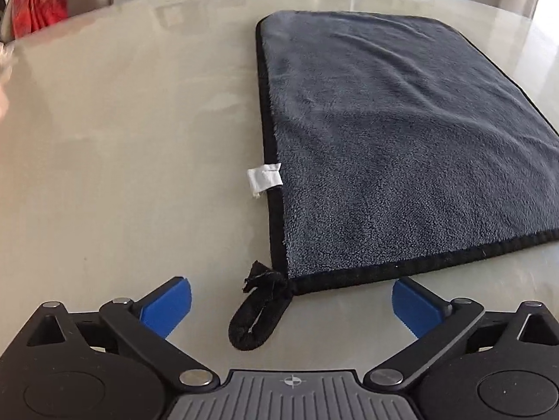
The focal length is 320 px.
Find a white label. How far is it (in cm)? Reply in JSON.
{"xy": [264, 179], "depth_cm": 19.4}
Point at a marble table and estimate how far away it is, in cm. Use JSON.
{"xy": [117, 174], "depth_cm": 20.6}
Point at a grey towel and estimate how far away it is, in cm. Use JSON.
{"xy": [411, 139], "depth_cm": 21.7}
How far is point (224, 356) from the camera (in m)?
0.136
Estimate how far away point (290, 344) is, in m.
0.139
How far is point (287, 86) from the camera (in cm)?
25.4
